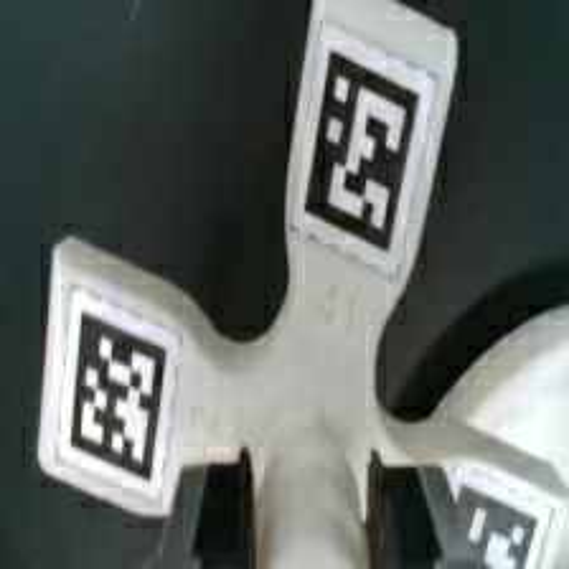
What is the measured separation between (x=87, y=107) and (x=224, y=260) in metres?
0.061

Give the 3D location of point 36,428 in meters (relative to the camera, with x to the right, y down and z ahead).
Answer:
(-0.107, 0.036, 0.171)

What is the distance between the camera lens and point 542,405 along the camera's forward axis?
17.8 centimetres

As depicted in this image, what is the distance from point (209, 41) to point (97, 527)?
12.8cm

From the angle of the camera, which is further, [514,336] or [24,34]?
[514,336]

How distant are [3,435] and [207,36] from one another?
0.423 feet

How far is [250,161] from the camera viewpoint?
16.0cm

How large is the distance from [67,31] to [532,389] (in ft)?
0.681

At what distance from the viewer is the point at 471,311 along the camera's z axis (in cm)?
17.1

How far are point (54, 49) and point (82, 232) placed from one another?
0.040 m

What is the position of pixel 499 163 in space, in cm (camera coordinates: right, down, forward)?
(8.5, -2.6, 16.3)

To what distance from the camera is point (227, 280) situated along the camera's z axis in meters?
0.166

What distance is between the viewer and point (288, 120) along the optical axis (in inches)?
6.22

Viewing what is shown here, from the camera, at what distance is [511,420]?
17.9cm

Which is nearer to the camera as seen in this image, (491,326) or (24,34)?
(24,34)

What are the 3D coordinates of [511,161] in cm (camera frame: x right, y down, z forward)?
(9.0, -2.7, 16.3)

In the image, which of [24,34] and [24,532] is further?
[24,532]

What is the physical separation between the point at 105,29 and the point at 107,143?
0.078 feet

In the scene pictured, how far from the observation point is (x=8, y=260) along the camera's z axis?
16.1 centimetres

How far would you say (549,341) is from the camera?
174mm

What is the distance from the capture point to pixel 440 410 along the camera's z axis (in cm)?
17.7
